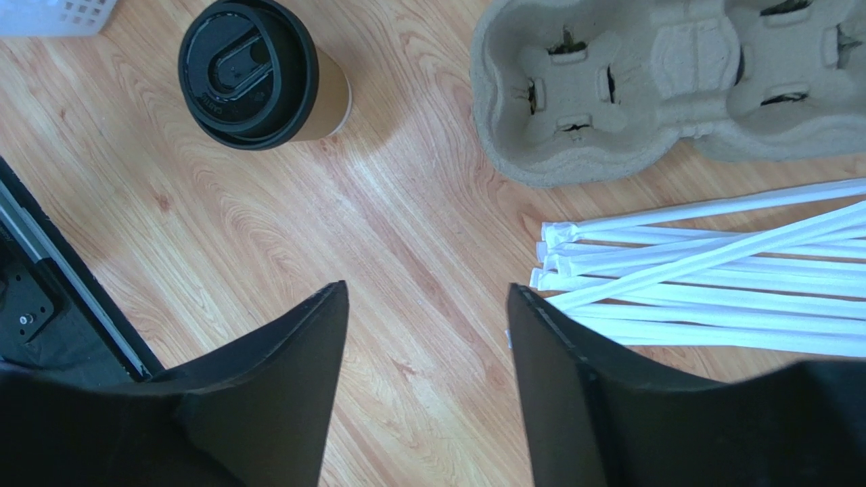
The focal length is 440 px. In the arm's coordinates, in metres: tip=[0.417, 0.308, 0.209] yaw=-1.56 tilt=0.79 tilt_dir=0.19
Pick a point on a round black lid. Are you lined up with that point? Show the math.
Round black lid: at (247, 66)
Going straight down, the gripper lands at: (474, 237)
Error right in the picture: about -0.120 m
Error up in the picture: about 0.106 m
Picture right, in the arm's axes = (cos(yaw), sin(yaw)) = (cos(-1.56), sin(-1.56)) = (0.011, -1.000)
Picture up, in the arm's axes = (-sin(yaw), cos(yaw)) = (1.000, 0.011)
Move = error right * picture right + error up * picture up = -0.120 * (0.011, -1.000) + 0.106 * (1.000, 0.011) = (0.105, 0.121) m
New position = tip + move = (0.417, 0.308) + (0.105, 0.121) = (0.522, 0.429) m
Length of the move = sqrt(0.105^2 + 0.121^2) = 0.160 m
Lined up (within 0.02 m)? 0.160 >= 0.02, so no
